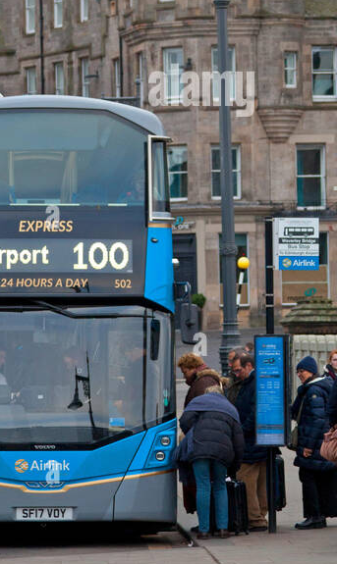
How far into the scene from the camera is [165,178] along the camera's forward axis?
60.1 ft

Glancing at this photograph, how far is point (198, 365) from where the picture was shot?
19327mm

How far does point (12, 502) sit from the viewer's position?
696 inches

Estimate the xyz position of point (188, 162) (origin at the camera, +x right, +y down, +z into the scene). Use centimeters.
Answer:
(64, -391, 6082)

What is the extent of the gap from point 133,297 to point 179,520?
10.5 feet

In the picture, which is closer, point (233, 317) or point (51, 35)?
point (233, 317)

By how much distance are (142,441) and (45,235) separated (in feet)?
7.11

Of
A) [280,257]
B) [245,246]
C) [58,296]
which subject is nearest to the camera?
[58,296]

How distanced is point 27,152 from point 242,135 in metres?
43.7

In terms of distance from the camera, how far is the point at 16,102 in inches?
719

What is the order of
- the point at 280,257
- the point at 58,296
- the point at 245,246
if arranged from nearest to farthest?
the point at 58,296
the point at 280,257
the point at 245,246

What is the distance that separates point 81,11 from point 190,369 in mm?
50473

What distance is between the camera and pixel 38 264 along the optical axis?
17.7m

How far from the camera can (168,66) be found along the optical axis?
61358 millimetres

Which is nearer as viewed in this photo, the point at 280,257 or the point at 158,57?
the point at 280,257

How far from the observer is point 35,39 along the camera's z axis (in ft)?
234

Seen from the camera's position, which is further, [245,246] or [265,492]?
[245,246]

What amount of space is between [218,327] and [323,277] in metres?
4.20

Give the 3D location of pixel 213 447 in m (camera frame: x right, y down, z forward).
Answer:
(0.42, 1.52, 17.28)

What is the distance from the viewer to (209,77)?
61.0 meters

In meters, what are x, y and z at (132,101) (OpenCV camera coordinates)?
(-0.43, -2.10, 21.66)

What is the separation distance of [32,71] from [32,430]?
55.2 metres

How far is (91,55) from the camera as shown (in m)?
66.7
